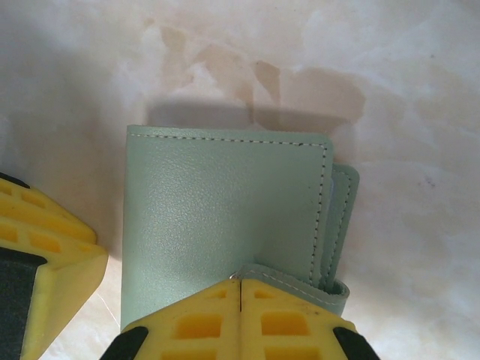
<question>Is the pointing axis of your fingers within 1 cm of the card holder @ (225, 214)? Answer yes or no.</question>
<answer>no</answer>
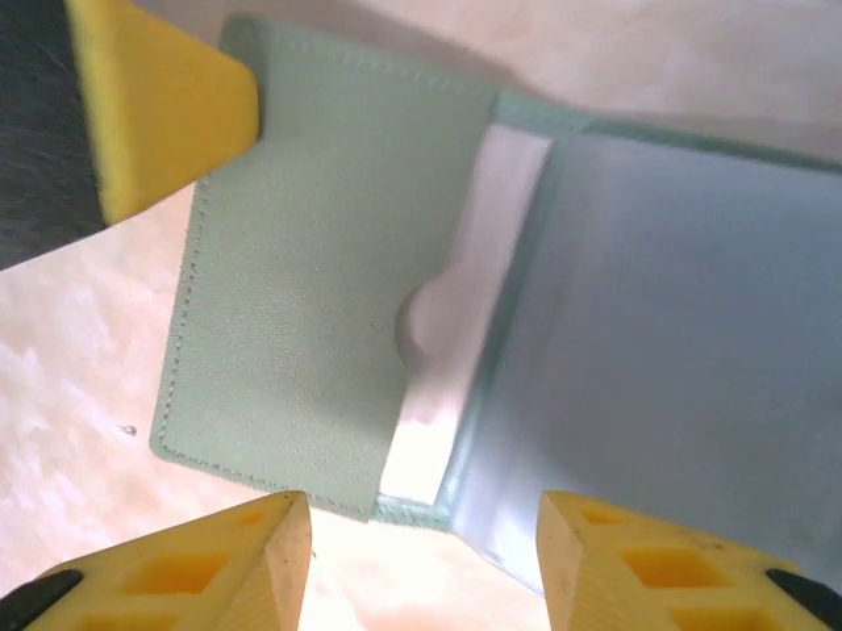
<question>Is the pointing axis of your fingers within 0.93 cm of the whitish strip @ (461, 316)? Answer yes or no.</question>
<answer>no</answer>
